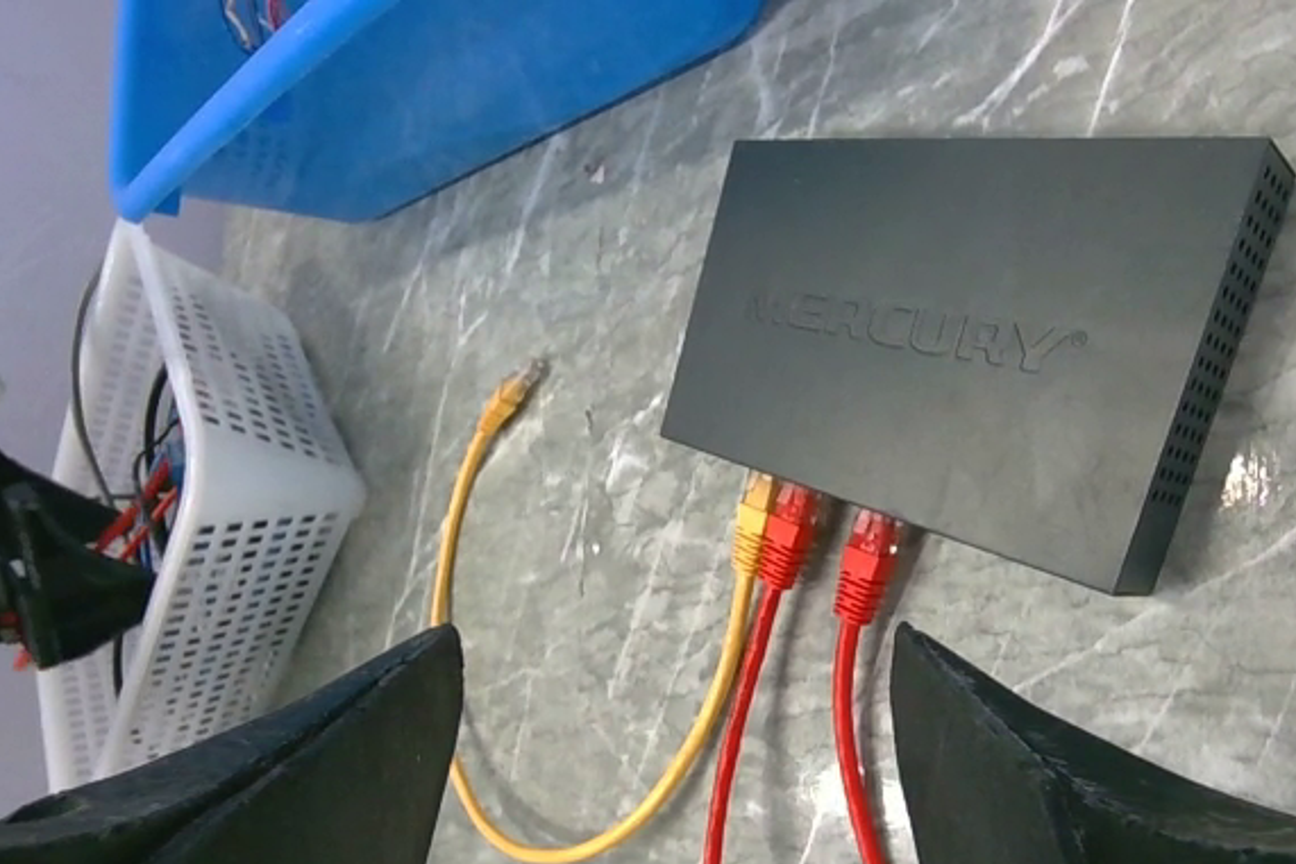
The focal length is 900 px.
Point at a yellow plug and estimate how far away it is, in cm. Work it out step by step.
Pixel: (754, 511)
Edge pixels: (741, 573), (762, 474)
Apparent span = √((762 − 741)² + (573 − 474)²) = 101 px
True span ≈ 3.3 cm
Depth = focal length × true span / apparent span = 900 × 3.3 / 101 = 29.4 cm
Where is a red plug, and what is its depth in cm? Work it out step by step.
Pixel: (870, 556)
Edge pixels: (848, 622), (883, 515)
Apparent span = √((883 − 848)² + (622 − 515)²) = 113 px
True span ≈ 3.3 cm
Depth = focal length × true span / apparent span = 900 × 3.3 / 113 = 26.3 cm
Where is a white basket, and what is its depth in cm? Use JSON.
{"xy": [268, 504], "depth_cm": 45.0}
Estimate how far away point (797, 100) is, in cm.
30.2
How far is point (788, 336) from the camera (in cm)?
26.6
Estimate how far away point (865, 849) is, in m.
0.26
